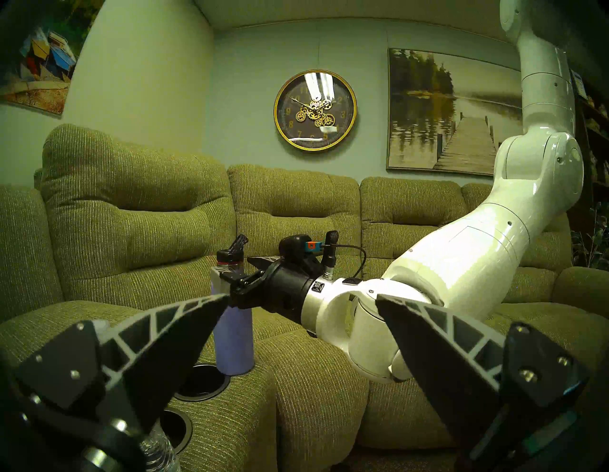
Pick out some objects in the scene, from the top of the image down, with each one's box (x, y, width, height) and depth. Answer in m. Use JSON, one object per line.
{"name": "lake dock painting", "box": [387, 49, 135, 126], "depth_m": 1.437}
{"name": "round wall clock", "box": [274, 70, 83, 81], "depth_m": 1.614}
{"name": "green sofa", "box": [0, 125, 609, 347], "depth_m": 0.607}

